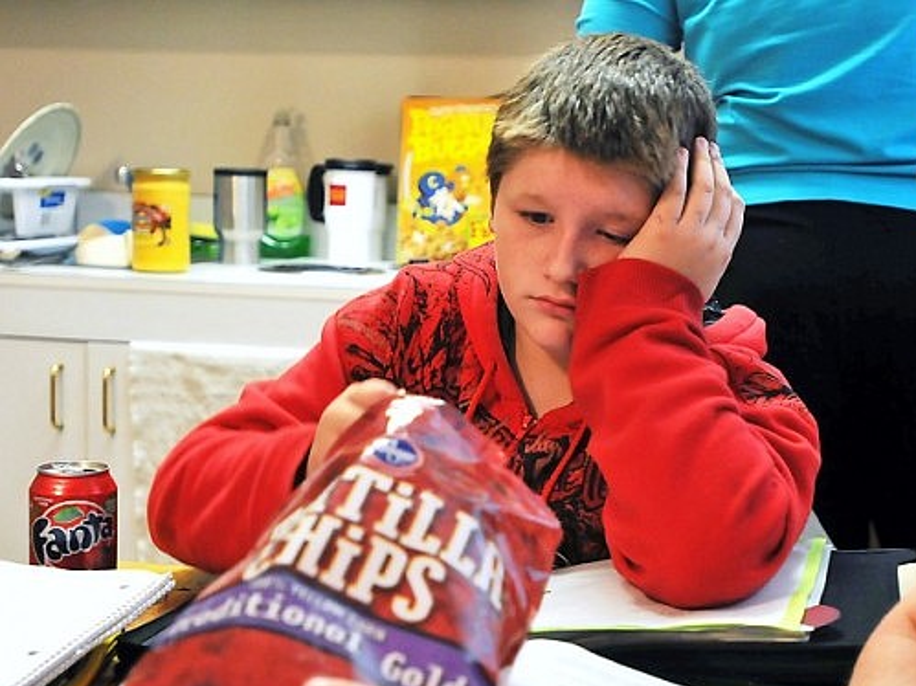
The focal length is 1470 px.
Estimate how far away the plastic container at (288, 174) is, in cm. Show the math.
Endpoints: (285, 108), (285, 258)
Real size ≈ 32.0 cm
Apparent size = 258 − 108 = 150 px
Depth = focal length × real size / apparent size = 1470 × 32.0 / 150 = 313.6 cm
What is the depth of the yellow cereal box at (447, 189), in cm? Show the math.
Endpoints: (447, 97), (439, 259)
Real size ≈ 33.3 cm
Apparent size = √((447 − 439)² + (259 − 97)²) = 162 px
Depth = focal length × real size / apparent size = 1470 × 33.3 / 162 = 302.2 cm
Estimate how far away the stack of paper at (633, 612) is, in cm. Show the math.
Endpoints: (533, 619), (823, 584)
Real size ≈ 22.9 cm
Apparent size = √((823 − 533)² + (619 − 584)²) = 292 px
Depth = focal length × real size / apparent size = 1470 × 22.9 / 292 = 115.3 cm
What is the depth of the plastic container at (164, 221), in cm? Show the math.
Endpoints: (161, 168), (161, 273)
Real size ≈ 20.7 cm
Apparent size = 273 − 168 = 105 px
Depth = focal length × real size / apparent size = 1470 × 20.7 / 105 = 289.8 cm
